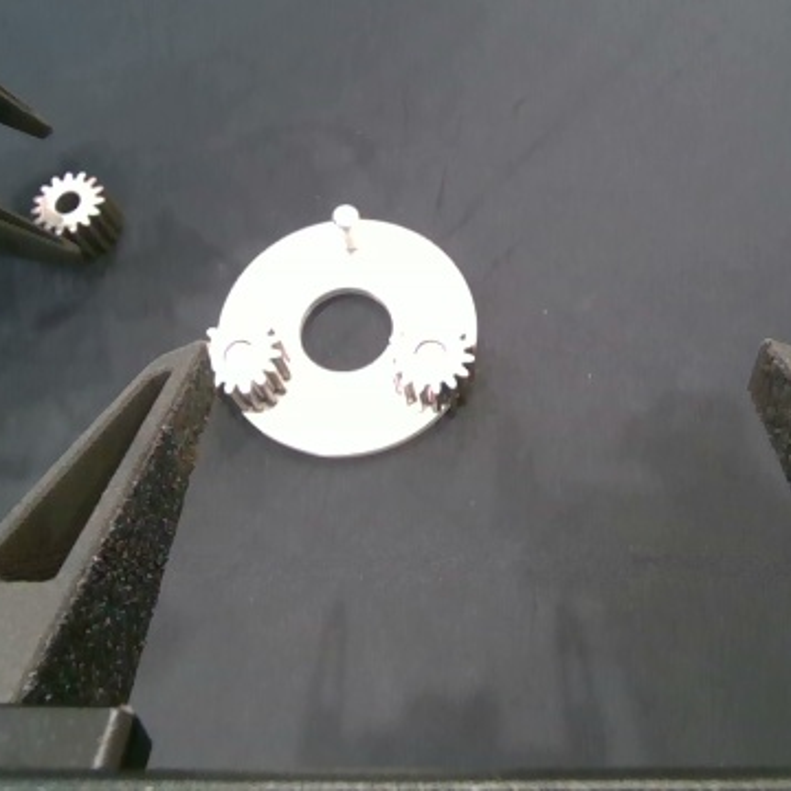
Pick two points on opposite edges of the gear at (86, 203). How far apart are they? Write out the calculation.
Actual size ≈ 3.4 cm
Opposite edges: (65, 235), (100, 184)
Size in the image = √((100 - 65)² + (235 - 184)²) = 62 px
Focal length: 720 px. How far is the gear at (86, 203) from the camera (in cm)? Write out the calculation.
Distance from the camera = focal length · actual size / size in the image = 720 · 3.4 / 62 = 39.5 cm
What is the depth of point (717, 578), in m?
0.327
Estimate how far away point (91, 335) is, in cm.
39.4
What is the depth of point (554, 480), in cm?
34.9
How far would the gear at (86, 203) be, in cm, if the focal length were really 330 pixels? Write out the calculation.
Distance from the camera = focal length · actual size / size in the image = 330 · 3.4 / 62 = 18.1 cm
